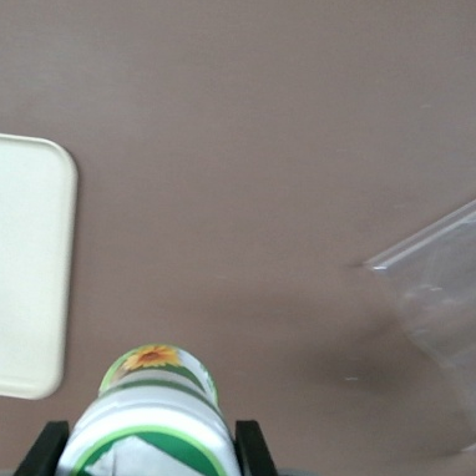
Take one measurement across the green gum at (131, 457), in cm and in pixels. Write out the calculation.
Actual size ≈ 4.8 cm
Opposite edges: (60, 457), (236, 457)
Size in the image = 236 - 60 = 176 px
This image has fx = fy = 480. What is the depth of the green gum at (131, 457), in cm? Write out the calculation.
Distance = focal length * actual size / size in the image = 480 * 4.8 / 176 = 13.1 cm
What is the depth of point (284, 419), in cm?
51.4
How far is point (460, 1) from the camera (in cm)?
43.3
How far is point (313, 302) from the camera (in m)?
0.489
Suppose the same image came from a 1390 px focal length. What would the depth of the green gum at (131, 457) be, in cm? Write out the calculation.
Distance = focal length * actual size / size in the image = 1390 * 4.8 / 176 = 37.9 cm
